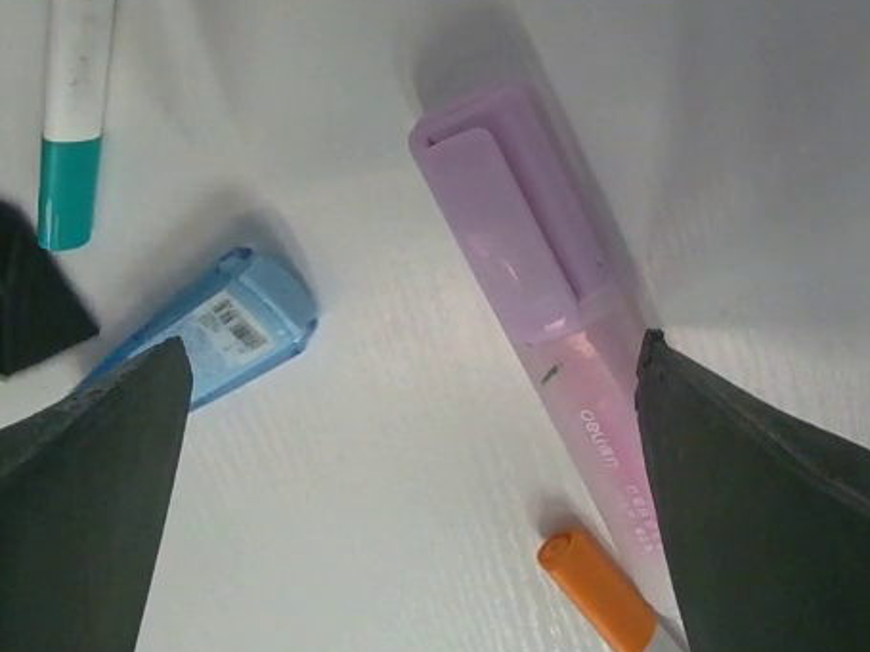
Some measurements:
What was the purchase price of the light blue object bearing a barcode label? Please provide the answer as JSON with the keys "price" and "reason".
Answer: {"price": null, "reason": "The purchase price cannot be determined from the photograph."}
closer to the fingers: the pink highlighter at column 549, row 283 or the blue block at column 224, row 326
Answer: pink highlighter
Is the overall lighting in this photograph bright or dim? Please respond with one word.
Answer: Dim
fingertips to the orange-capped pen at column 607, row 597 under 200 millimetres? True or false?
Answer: True.
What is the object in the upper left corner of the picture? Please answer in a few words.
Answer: A white pen or marker with a teal end
